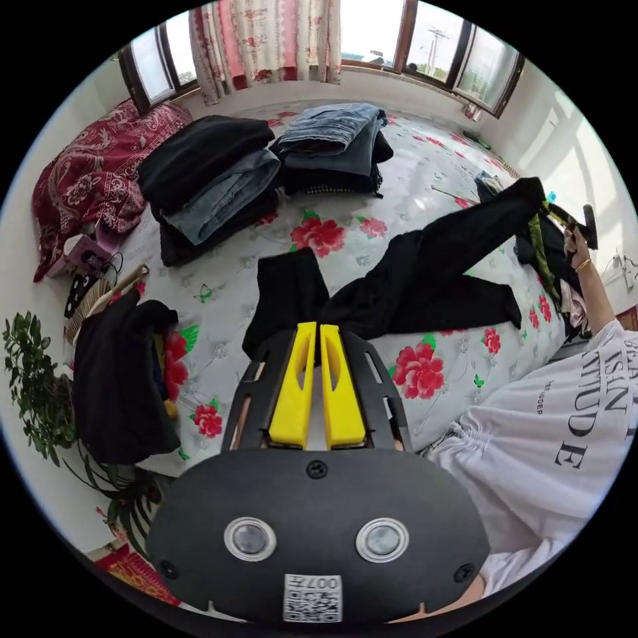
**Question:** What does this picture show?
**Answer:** A fisheye view from a gripper with yellow jaws shows a bedroom where folded clothes and a black garment lie on a floral bed, with a person in a white shirt at the right.

**Question:** depth of point 440,322
I need it in centimeters. No need to be exact.
**Answer:** 44 cm

**Question:** What's the z-distance of point 485,262 from the camera (centimeters)? No need to be exact.
**Answer:** 51 cm

**Question:** How far away from the viewer does point 198,371 sit (centimeters)? No need to be exact.
**Answer:** 42 cm

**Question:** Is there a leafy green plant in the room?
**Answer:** Yes, there is a leafy green plant on the left.

**Question:** What's the distance to the flowered bed at 405,166 from the camera position (centimeters)? No need to be exact.
**Answer:** 65 cm

